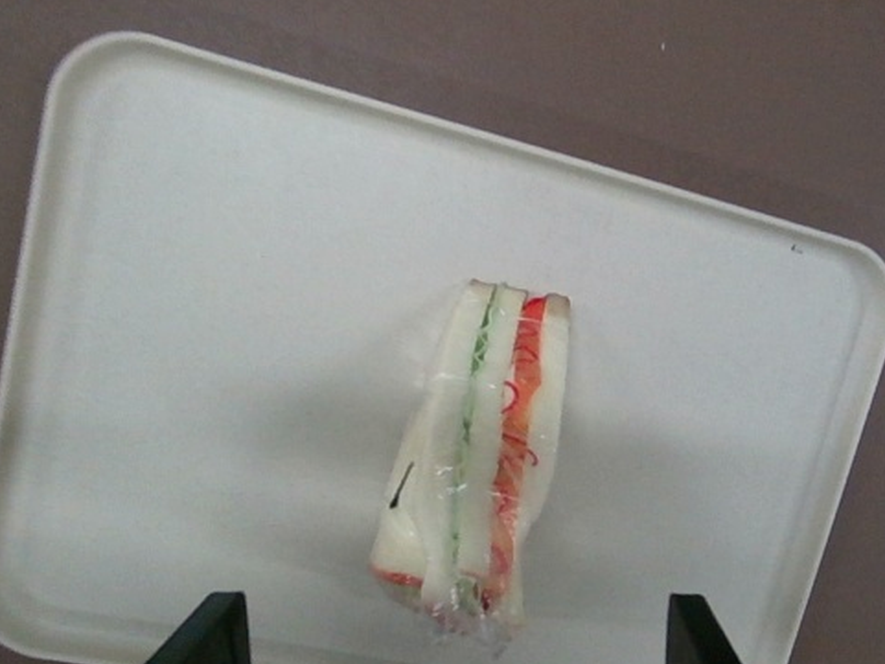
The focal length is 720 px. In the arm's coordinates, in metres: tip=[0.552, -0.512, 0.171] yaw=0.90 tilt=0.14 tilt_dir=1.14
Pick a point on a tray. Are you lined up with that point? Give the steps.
Tray: pixel (256, 241)
Spot straight below the gripper: (442, 468)
Error right in the picture ≈ -0.074 m
Error up in the picture ≈ 0.090 m
Picture right, in the arm's axes = (cos(yaw), sin(yaw)) = (cos(0.90), sin(0.90)) = (0.622, 0.783)
Picture up, in the arm's axes = (-sin(yaw), cos(yaw)) = (-0.783, 0.622)
Move = error right · picture right + error up · picture up = -0.074 · (0.622, 0.783) + 0.090 · (-0.783, 0.622) = (-0.116, -0.002) m
Target = tip + move = (0.552, -0.512) + (-0.116, -0.002) = (0.436, -0.514) m
Distance to move = √((-0.116)² + (-0.002)²) = 0.116 m
Lined up (within 0.02 m)? 0.116 ≥ 0.02, so no
